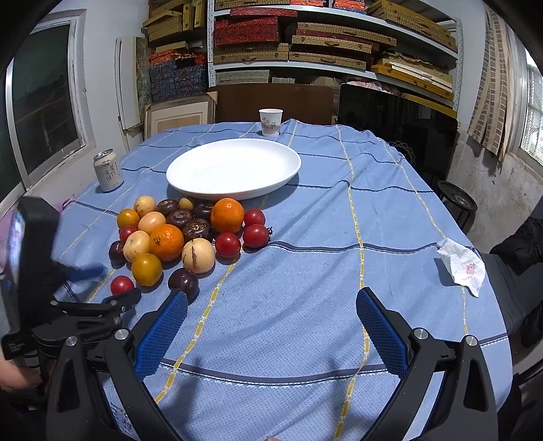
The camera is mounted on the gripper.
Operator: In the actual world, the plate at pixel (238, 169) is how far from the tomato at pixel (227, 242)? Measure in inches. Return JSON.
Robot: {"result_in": 8.9}
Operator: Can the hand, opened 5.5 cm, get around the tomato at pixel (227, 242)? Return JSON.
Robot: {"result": true}
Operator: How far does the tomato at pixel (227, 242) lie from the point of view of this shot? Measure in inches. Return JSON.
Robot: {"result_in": 9.1}
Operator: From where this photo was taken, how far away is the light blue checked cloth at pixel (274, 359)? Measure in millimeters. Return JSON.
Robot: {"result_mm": 154}
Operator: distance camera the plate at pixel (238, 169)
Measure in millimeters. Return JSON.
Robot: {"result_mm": 408}
